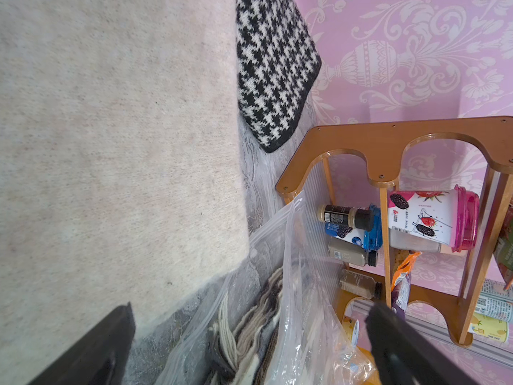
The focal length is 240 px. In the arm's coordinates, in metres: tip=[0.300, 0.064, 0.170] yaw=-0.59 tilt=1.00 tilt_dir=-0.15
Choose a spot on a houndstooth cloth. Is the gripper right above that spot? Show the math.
Houndstooth cloth: pixel (279, 60)
Going straight down, the gripper lands at: (122, 254)
Offset right in the picture ≈ 0.223 m
Offset up in the picture ≈ 0.169 m
Picture right, in the arm's axes = (cos(yaw), sin(yaw)) = (cos(-0.59), sin(-0.59)) = (0.831, -0.556)
Picture up, in the arm's axes = (-sin(yaw), cos(yaw)) = (0.556, 0.831)
Move = offset right × picture right + offset up × picture up = 0.223 × (0.831, -0.556) + 0.169 × (0.556, 0.831) = (0.279, 0.016) m
New position = tip + move = (0.300, 0.064) + (0.279, 0.016) = (0.579, 0.080) m
Distance to move = √(0.279² + 0.016²) = 0.279 m
Lined up (within 0.02 m)? 0.279 ≥ 0.02, so no
